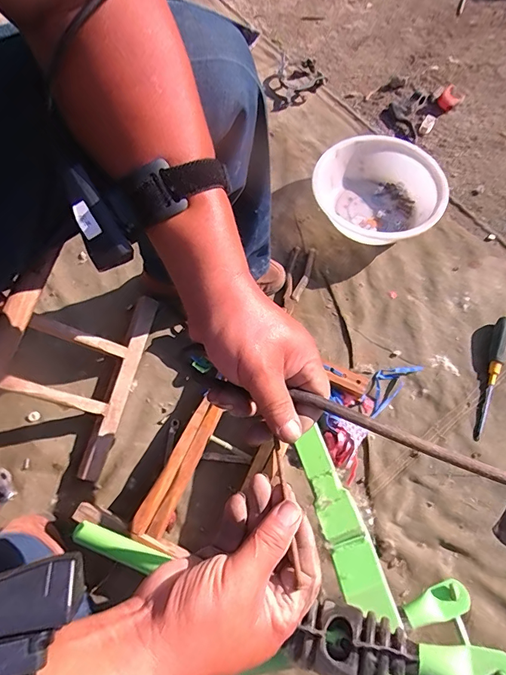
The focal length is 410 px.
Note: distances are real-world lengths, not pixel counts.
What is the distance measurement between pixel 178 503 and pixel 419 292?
57.6 cm

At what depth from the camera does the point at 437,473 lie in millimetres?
633

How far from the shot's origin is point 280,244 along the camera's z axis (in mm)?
833

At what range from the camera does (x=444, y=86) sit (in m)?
1.017

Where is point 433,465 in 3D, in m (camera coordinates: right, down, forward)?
(0.294, 0.208, 0.638)

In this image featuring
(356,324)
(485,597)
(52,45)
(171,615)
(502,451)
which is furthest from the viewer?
(356,324)

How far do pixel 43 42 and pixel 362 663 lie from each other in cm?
49.8

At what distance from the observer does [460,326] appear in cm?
73.0

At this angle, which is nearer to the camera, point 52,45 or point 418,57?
point 52,45

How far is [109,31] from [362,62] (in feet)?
3.595

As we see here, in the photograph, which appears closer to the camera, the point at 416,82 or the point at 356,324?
the point at 356,324

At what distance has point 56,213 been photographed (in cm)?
39.4

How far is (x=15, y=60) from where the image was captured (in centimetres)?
35.0

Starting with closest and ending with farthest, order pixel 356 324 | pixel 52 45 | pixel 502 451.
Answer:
pixel 52 45 → pixel 502 451 → pixel 356 324

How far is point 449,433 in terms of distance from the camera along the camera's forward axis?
65.0 cm

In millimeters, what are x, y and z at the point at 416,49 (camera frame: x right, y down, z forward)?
(463, -809, 1122)

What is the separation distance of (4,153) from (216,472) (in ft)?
1.678

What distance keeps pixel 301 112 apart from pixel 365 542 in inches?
38.78

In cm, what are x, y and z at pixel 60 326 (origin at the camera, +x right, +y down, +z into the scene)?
(-30.1, -1.6, 66.4)

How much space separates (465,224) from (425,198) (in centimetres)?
10.4

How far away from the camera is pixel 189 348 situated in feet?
2.504

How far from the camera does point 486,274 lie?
0.766 meters

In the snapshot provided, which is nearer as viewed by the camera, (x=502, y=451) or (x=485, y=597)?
(x=485, y=597)
